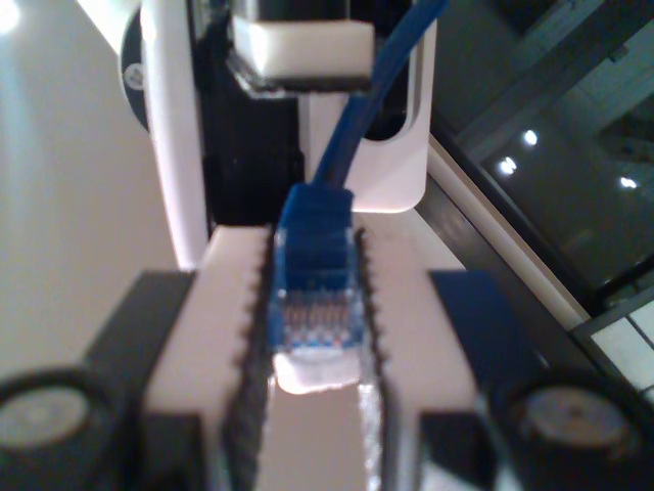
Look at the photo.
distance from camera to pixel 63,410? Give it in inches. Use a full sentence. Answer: Seen from the camera, pixel 63,410 lies at a depth of 2.9 inches.
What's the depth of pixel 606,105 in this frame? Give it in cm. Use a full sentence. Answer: Measured from the camera, pixel 606,105 is 218.8 centimeters away.
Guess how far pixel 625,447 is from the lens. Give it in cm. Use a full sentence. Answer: Pixel 625,447 is at a depth of 6.6 centimeters.
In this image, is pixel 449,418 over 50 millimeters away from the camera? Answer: Yes.
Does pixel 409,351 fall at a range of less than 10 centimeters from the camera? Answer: Yes.
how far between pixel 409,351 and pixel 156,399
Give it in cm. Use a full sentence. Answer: In the real scene, pixel 409,351 and pixel 156,399 are separated by 3.4 centimeters, point to point.
